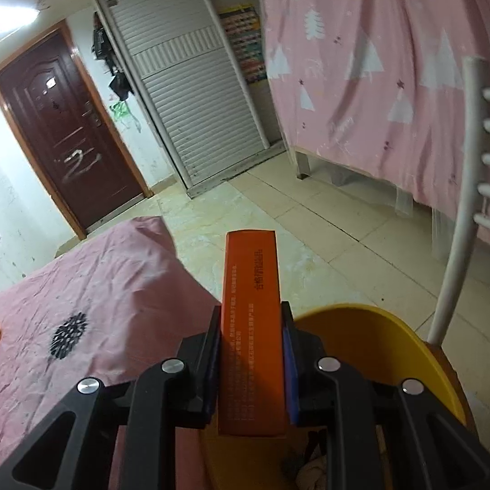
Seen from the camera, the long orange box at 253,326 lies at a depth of 10.1 cm.
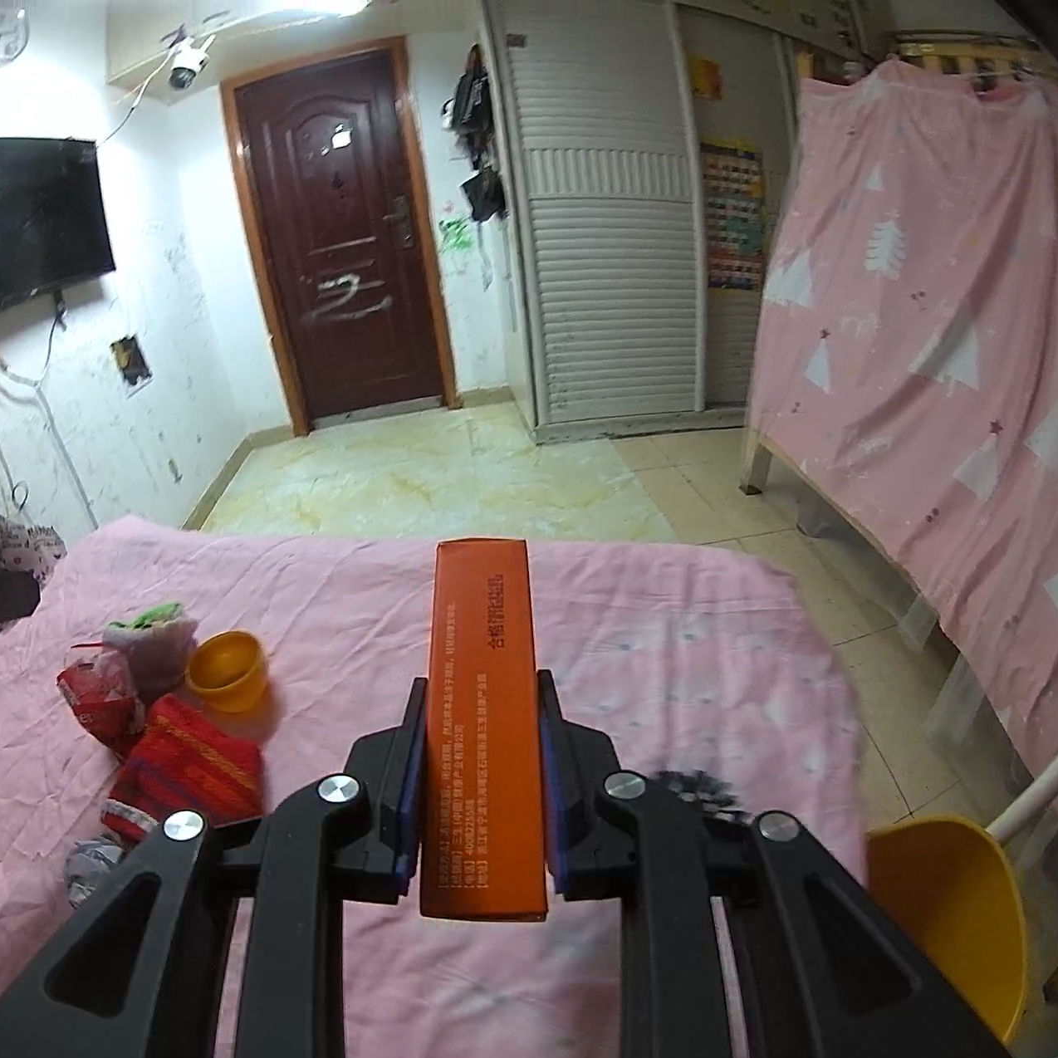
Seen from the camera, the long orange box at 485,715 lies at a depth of 10.1 cm.
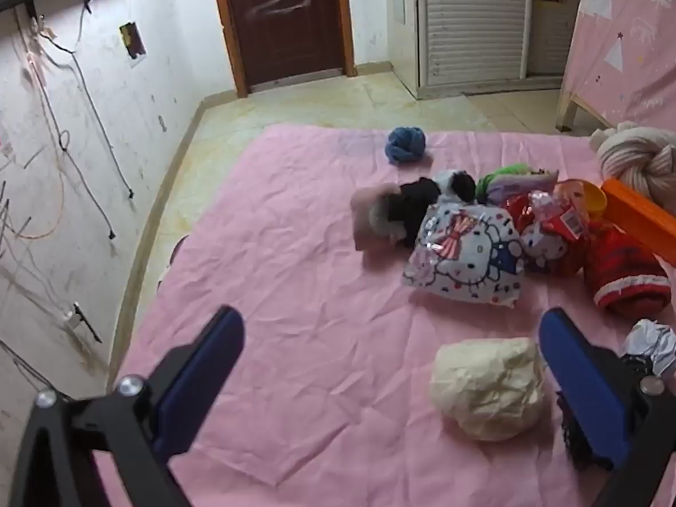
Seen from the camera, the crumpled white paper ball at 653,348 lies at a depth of 14.5 cm.
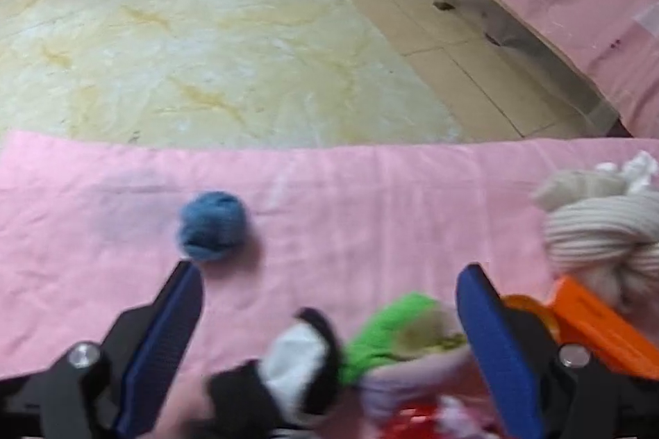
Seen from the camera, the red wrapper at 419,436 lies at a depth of 13.5 cm.
